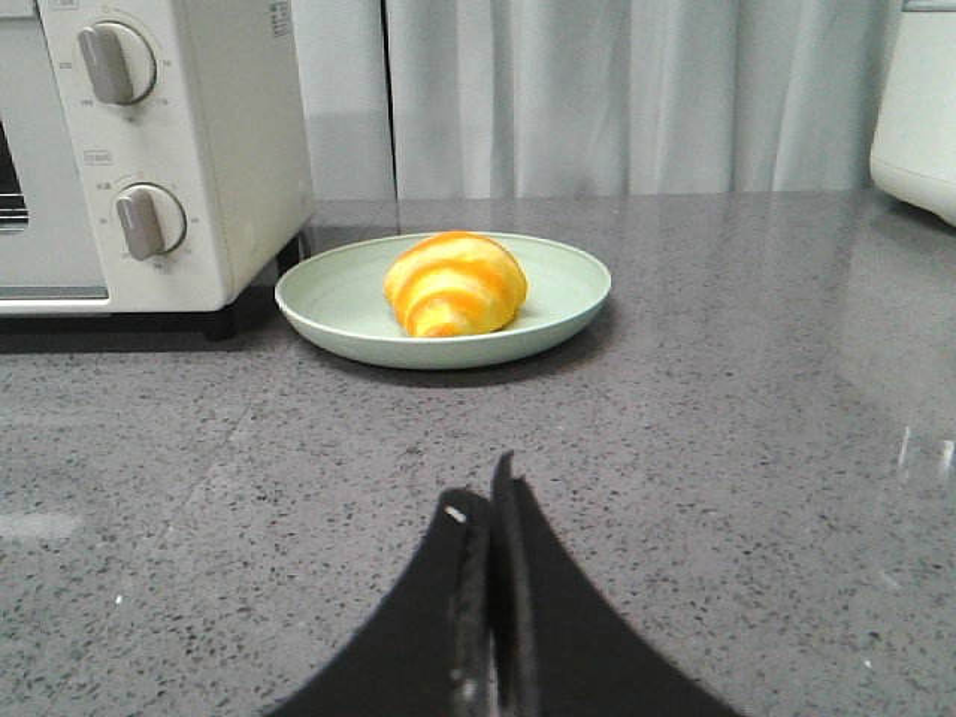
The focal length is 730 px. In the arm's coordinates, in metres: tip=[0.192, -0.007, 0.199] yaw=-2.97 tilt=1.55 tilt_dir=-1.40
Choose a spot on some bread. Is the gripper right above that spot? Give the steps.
Bread: at (456, 283)
Going straight down, the gripper lands: below the picture
Error right in the picture ≈ -0.017 m
Error up in the picture ≈ 0.279 m
Picture right, in the arm's axes = (cos(yaw), sin(yaw)) = (cos(-2.97), sin(-2.97)) = (-0.985, -0.171)
Picture up, in the arm's axes = (-sin(yaw), cos(yaw)) = (0.171, -0.985)
Move = error right · picture right + error up · picture up = -0.017 · (-0.985, -0.171) + 0.279 · (0.171, -0.985) = (0.064, -0.272) m
Goal = tip + move = (0.192, -0.007) + (0.064, -0.272) = (0.256, -0.279) m
Length of the move = √(0.064² + (-0.272)²) = 0.279 m
Lined up (within 0.02 m)? 0.279 ≥ 0.02, so no
